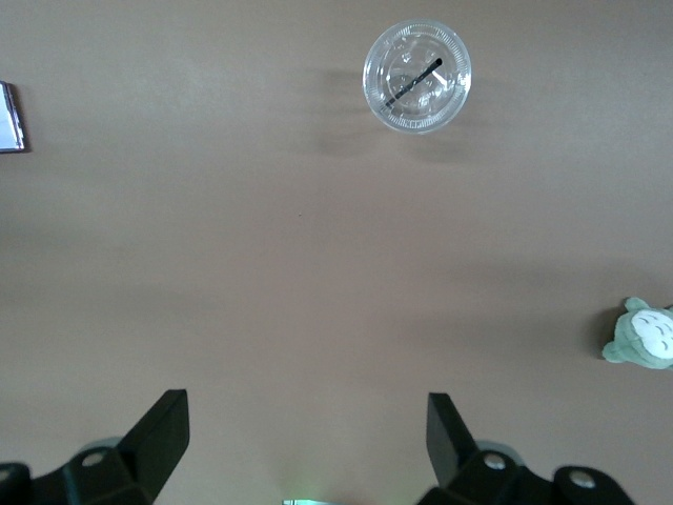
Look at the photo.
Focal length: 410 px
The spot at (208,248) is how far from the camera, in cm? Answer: 56.8 centimeters
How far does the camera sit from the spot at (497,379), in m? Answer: 0.595 meters
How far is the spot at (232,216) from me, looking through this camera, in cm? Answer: 55.5 centimeters
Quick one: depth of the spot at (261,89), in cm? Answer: 51.3 centimeters
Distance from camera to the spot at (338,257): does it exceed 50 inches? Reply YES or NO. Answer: NO
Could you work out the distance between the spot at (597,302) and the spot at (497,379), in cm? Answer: 17.5 centimeters
